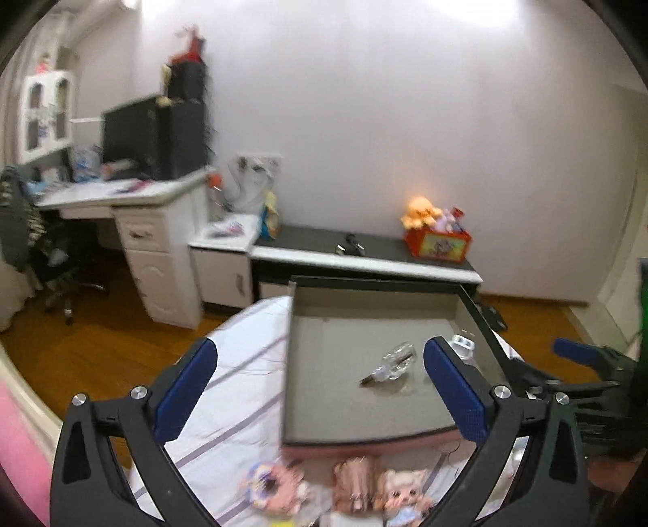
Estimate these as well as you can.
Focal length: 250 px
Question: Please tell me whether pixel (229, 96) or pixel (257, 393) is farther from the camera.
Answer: pixel (229, 96)

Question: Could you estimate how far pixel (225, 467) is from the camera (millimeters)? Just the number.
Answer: 169

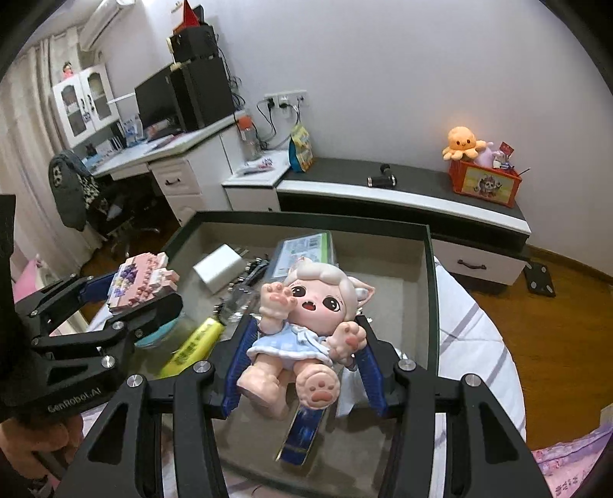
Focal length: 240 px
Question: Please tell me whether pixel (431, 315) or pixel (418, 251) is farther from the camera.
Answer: pixel (418, 251)

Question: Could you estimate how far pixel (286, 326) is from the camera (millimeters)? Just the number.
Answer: 103

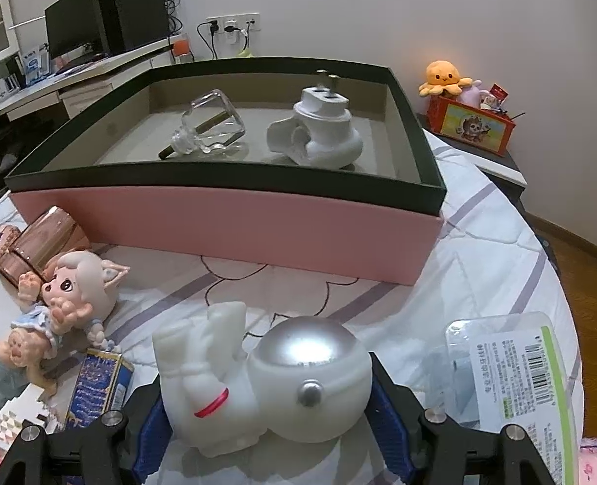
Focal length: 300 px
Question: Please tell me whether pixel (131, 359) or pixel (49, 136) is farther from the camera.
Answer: pixel (49, 136)

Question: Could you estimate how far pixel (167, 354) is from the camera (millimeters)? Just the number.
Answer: 78

